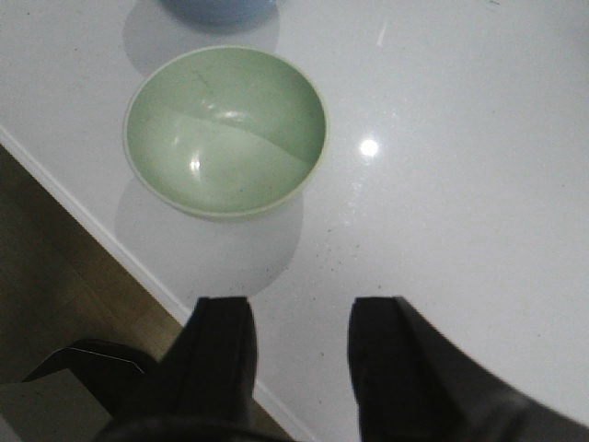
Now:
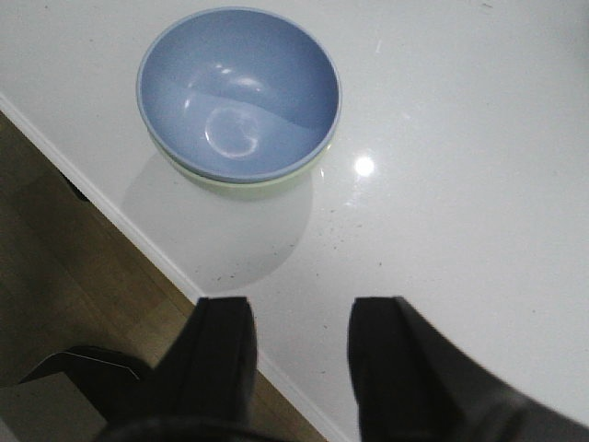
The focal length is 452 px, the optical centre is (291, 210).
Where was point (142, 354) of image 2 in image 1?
[147, 346]
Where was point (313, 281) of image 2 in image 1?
[308, 305]
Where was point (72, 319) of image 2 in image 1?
[76, 313]
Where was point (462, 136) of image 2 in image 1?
[463, 147]
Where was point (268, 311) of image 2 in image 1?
[262, 338]
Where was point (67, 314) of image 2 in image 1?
[72, 308]
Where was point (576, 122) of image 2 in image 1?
[583, 129]
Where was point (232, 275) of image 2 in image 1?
hidden
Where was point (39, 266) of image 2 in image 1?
[42, 260]
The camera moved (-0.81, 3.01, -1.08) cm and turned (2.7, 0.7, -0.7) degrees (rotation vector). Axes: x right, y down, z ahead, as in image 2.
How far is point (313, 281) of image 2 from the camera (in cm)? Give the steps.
Match in image 1: (308, 305)
Lens distortion: small
Corrected for the turn = (308, 305) rotated by (-2.7, -0.7, 0.7) degrees = (301, 328)
Parallax in y = 328 − 281 = 47 px
Pixels from centre = 328 − 210 = 118 px
Depth = (focal length × move down − pixels from centre × move ahead) ÷ parallax = (452 × 3.01 − 118 × (-1.08)) ÷ 47 = (1360.52 − (-127.44)) ÷ 47 = 1487.96 ÷ 47 = 31.7 cm
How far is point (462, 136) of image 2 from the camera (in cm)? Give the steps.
Match in image 1: (463, 147)
Lens distortion: small
Corrected for the turn = (463, 147) rotated by (-2.7, -0.7, 0.7) degrees = (456, 171)
Parallax in y = 171 − 136 = 35 px
Pixels from centre = 171 − 210 = -39 px
Depth = (focal length × move down − pixels from centre × move ahead) ÷ parallax = (452 × 3.01 − (-39) × (-1.08)) ÷ 35 = (1360.52 − 42.12) ÷ 35 = 1318.4 ÷ 35 = 37.7 cm
